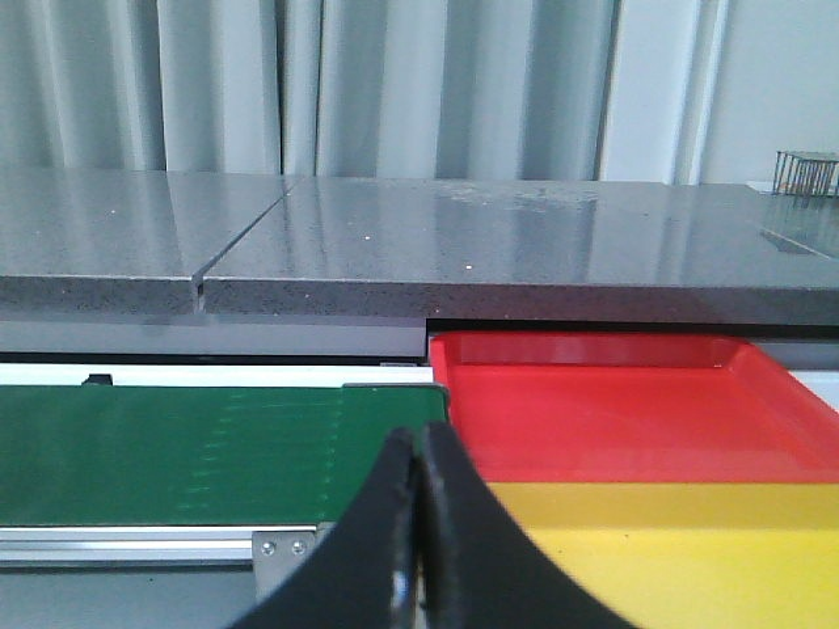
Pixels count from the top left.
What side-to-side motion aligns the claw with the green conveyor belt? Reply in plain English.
The TCP must translate sideways to align with the green conveyor belt, by 198 millimeters to the left.

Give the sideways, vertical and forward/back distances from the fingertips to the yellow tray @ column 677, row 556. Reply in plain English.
Seen from the gripper's frame, the fingertips reach the yellow tray by moving 160 millimeters to the right, 225 millimeters down and 231 millimeters forward.

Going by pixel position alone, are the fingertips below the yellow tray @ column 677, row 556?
No.

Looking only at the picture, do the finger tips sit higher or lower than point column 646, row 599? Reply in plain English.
The finger tips are higher in the picture.

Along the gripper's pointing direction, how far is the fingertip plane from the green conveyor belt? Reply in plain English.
Depth-wise, along the approach, the green conveyor belt lies in front of the fingers by 233 millimeters.

